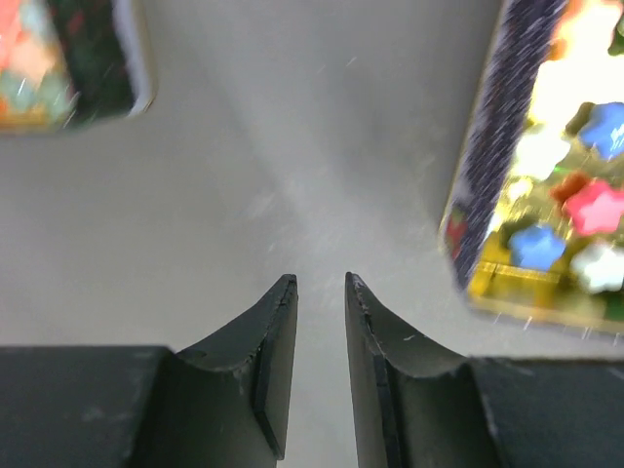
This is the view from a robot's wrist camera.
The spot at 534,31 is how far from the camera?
It's 11.7 cm away.
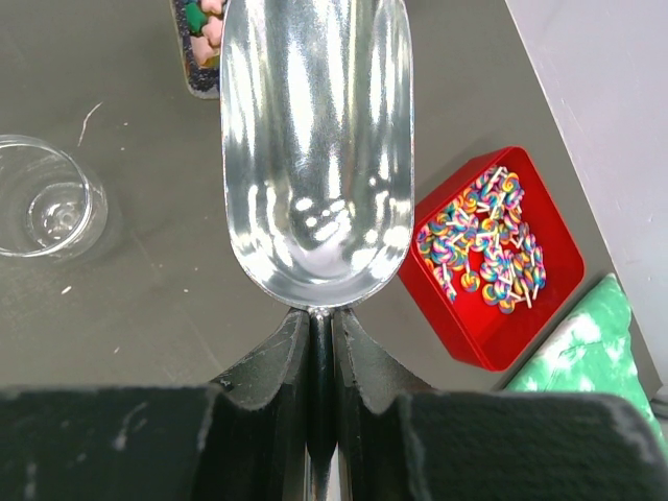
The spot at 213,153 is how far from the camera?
It's 36.9 cm away.
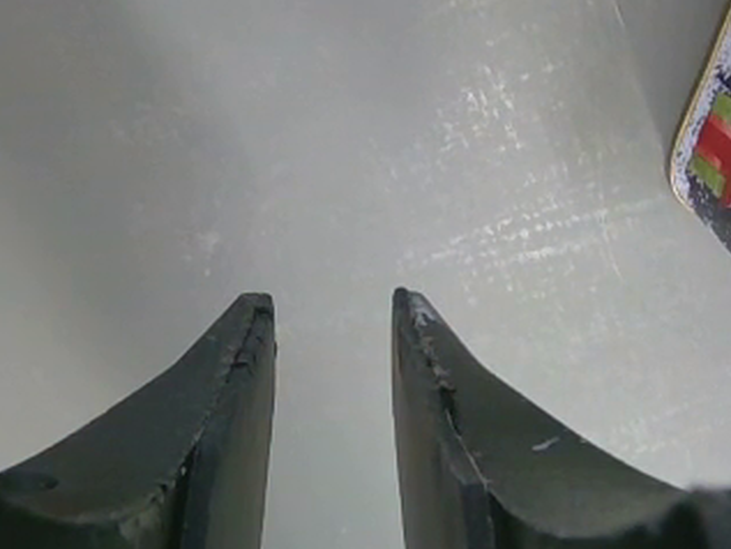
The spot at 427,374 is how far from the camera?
It's 10.7 cm away.
